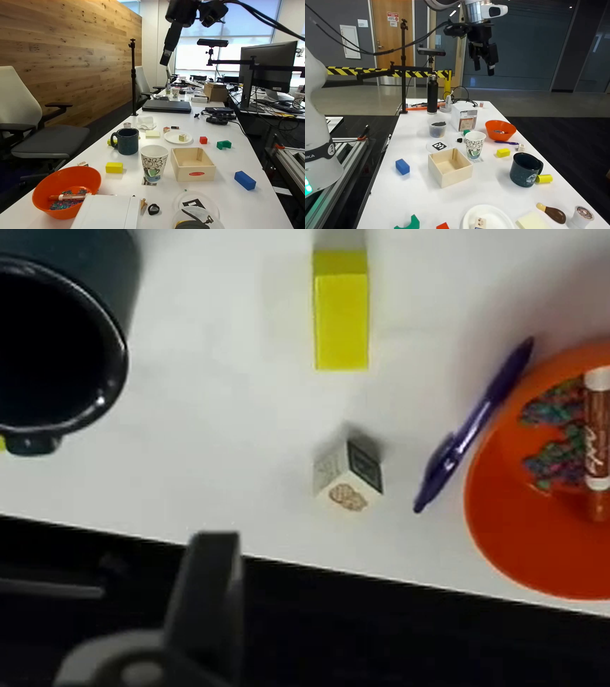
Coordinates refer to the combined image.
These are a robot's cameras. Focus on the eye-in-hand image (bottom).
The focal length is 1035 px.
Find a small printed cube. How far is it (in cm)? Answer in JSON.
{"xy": [350, 472], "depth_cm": 60.8}
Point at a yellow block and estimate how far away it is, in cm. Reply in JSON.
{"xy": [339, 313], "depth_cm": 54.6}
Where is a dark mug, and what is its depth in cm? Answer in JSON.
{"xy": [75, 240], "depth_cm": 48.5}
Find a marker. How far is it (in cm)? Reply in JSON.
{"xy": [599, 420], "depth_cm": 59.6}
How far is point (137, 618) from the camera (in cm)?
172.8
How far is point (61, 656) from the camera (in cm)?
178.1
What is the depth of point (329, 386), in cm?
60.9
